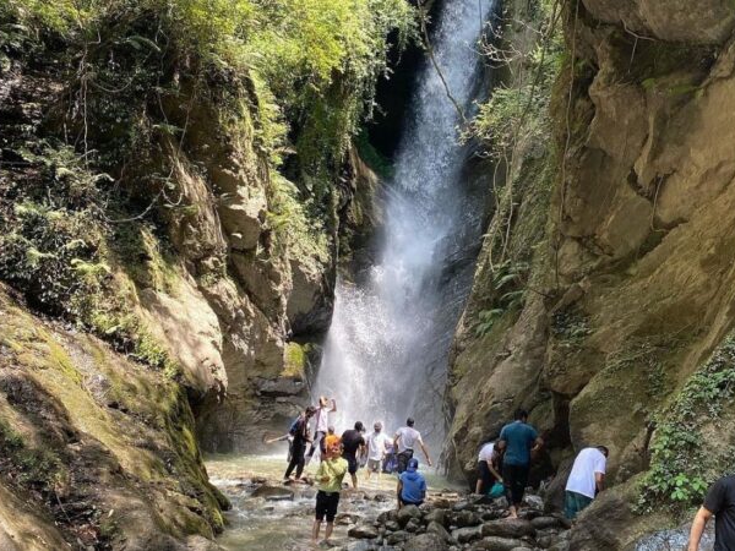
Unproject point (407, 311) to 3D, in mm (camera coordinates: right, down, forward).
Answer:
(1766, 1597, 28234)

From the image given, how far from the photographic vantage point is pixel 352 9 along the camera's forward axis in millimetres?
20174

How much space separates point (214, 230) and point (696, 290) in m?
8.95

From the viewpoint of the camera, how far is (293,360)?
20858 millimetres

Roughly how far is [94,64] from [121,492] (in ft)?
25.0

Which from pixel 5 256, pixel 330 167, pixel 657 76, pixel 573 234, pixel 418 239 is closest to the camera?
pixel 5 256

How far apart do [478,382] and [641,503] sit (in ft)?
31.5

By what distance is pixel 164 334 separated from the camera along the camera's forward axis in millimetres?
9726

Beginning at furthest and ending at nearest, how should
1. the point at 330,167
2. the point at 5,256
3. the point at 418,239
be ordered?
the point at 418,239
the point at 330,167
the point at 5,256

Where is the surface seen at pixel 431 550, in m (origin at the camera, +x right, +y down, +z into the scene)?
(0.76, 3.23, 7.48)

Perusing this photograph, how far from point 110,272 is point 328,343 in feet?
51.8

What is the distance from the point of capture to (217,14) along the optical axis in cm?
1179

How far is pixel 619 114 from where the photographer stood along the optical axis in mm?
10795

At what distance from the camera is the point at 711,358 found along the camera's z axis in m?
6.44

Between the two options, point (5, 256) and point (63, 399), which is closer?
point (63, 399)

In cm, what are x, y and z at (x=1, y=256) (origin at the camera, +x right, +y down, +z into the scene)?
(-451, -23, 808)

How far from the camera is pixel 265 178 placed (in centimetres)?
1599

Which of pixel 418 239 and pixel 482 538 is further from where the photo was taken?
pixel 418 239

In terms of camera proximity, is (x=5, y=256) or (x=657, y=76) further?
(x=657, y=76)

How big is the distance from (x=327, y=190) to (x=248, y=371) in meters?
8.63

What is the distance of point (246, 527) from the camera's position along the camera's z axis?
8663 mm

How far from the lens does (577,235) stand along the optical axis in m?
11.7

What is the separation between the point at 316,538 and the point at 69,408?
3533 millimetres
